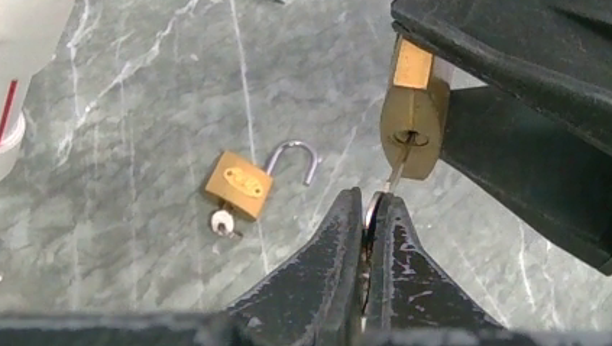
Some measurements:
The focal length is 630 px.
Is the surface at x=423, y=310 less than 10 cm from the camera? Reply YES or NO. YES
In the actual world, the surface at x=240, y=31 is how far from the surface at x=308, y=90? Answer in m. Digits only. 0.064
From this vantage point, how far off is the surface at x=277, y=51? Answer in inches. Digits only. 18.1
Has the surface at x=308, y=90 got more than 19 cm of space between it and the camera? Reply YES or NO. YES
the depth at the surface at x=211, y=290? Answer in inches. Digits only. 14.5
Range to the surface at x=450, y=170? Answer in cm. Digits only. 49.0
